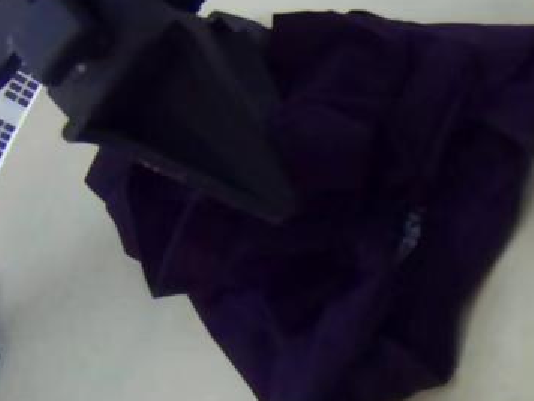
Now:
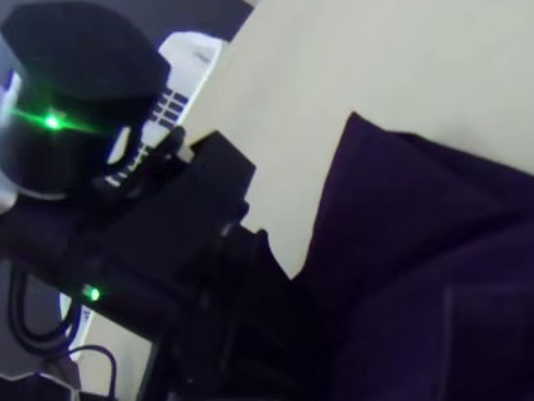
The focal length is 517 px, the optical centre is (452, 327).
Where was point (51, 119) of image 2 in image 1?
out of view
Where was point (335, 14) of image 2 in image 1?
out of view
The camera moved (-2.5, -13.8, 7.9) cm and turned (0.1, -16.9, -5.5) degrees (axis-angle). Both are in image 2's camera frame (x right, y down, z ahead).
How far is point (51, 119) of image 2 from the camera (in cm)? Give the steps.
Match in image 1: out of view, so can't triangulate
Depth by eye ≈ 13.8 cm
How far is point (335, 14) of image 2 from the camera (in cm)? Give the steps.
Match in image 1: out of view, so can't triangulate
Depth by eye ≈ 41.5 cm
